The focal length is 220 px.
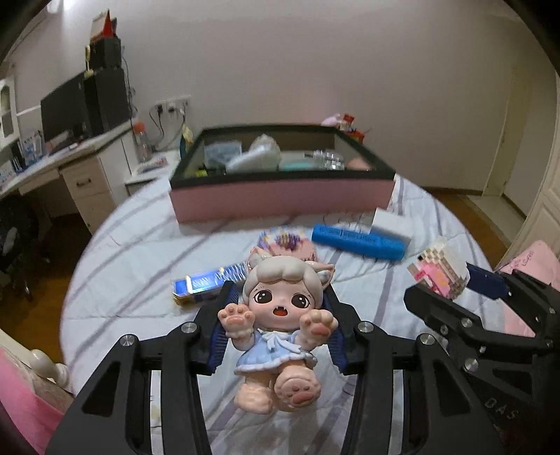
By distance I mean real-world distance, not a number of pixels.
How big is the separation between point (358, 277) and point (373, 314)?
1.61 inches

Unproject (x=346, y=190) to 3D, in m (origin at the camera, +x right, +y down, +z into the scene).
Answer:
(0.086, -0.047, 0.244)

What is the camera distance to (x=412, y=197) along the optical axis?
0.296m

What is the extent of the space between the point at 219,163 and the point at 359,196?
0.212m

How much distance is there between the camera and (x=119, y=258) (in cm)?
19.1

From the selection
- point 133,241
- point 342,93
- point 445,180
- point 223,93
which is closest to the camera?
point 133,241

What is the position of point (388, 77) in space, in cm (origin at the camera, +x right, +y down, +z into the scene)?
(80.6, -108.3, 107.7)

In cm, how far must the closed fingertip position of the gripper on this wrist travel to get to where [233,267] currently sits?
6.0

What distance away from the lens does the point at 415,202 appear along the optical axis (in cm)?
28.5

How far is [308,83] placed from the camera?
109.9 cm

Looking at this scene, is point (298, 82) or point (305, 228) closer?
point (305, 228)

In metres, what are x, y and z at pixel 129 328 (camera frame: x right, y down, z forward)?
(-0.120, 0.081, 0.135)

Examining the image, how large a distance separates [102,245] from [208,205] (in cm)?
15.1

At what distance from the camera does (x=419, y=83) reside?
1093mm

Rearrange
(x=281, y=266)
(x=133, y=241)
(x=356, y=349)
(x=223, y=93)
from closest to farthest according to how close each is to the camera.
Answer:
1. (x=356, y=349)
2. (x=281, y=266)
3. (x=133, y=241)
4. (x=223, y=93)

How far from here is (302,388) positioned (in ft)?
0.211

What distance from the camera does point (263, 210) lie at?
0.815ft

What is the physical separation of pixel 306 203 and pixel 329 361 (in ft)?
0.572

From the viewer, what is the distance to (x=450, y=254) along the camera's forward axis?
0.355 ft

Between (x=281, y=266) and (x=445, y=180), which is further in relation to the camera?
(x=445, y=180)

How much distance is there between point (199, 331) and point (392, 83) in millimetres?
1745

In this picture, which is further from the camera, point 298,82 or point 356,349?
point 298,82

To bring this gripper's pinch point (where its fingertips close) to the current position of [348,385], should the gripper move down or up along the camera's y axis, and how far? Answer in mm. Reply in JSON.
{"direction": "down", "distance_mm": 69}

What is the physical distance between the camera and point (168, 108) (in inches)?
41.30

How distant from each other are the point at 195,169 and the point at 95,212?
0.982 metres

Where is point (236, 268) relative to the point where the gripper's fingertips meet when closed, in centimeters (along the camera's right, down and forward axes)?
(-3.2, -0.2, 4.8)

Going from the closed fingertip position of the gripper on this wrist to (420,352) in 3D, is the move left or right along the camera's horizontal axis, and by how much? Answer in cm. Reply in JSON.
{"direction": "right", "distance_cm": 5.4}
